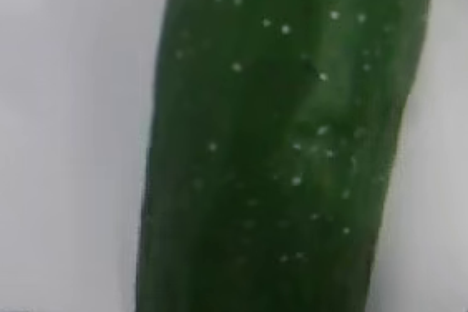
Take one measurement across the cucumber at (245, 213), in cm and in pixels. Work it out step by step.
Real span ≈ 4.3 cm
Edge pixels: (144, 194), (377, 238)
Span in the image = √((377 − 144)² + (238 − 194)²) = 237 px
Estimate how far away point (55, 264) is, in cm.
19.2
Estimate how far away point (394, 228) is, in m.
0.174
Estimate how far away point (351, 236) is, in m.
0.139
